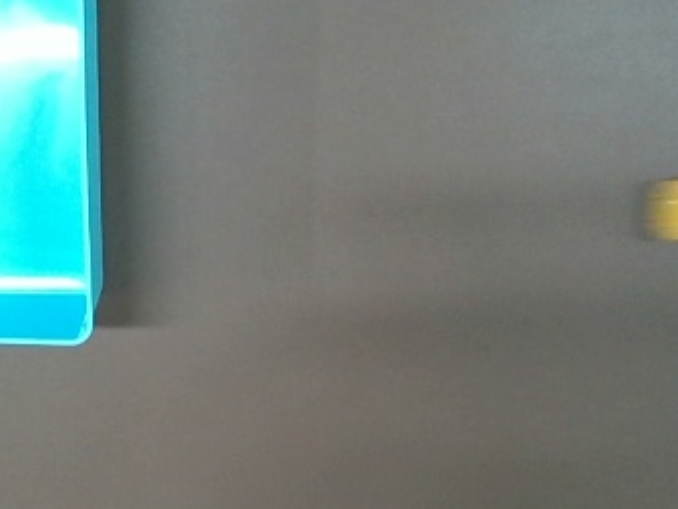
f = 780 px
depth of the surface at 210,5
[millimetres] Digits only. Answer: 569
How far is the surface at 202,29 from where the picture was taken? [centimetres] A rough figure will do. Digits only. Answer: 57
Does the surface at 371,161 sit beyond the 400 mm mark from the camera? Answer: Yes
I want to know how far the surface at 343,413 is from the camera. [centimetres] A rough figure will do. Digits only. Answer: 64
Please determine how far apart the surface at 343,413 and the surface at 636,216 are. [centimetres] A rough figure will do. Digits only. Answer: 28
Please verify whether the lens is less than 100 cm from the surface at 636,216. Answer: Yes
